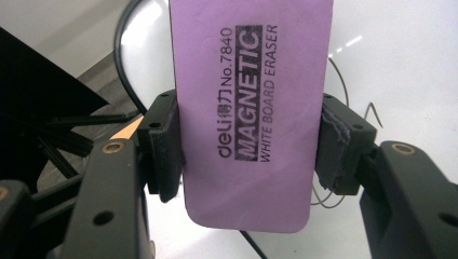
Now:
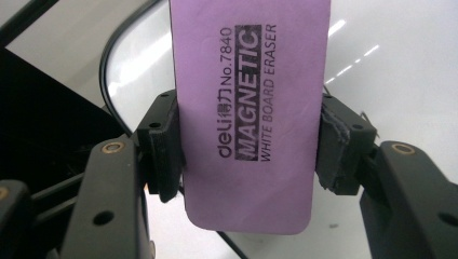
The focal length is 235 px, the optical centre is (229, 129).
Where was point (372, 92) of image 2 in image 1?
[361, 83]
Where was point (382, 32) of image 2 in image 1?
[376, 25]
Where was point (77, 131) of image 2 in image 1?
[49, 101]
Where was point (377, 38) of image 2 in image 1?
[371, 30]
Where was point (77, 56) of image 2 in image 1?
[48, 19]
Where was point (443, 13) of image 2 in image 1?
[433, 12]
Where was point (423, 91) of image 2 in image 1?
[408, 86]
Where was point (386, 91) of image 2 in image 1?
[374, 83]
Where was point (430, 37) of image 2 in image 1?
[419, 34]
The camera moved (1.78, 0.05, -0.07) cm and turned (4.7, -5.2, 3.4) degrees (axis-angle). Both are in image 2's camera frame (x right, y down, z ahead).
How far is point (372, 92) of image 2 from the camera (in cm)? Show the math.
Same point in image 1: (361, 83)
Lens distortion: small
Without the rotation = (361, 83) rotated by (-4.7, 5.2, -3.4) degrees = (386, 92)
Shift in x = 386 - 372 = 14 px
Pixels from centre = 386 - 229 = 157 px
Depth = (focal length * move right - pixels from centre * move ahead) / shift = (235 * 1.78 - 157 * (-0.07)) / 14 = (418.3 - (-10.99)) / 14 = 429.29 / 14 = 30.7 cm
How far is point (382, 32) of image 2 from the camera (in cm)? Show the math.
Same point in image 1: (376, 25)
Lens distortion: small
Without the rotation = (376, 25) rotated by (-4.7, 5.2, -3.4) degrees = (395, 32)
Shift in x = 395 - 382 = 13 px
Pixels from centre = 395 - 229 = 166 px
Depth = (focal length * move right - pixels from centre * move ahead) / shift = (235 * 1.78 - 166 * (-0.07)) / 13 = (418.3 - (-11.62)) / 13 = 429.92 / 13 = 33.1 cm
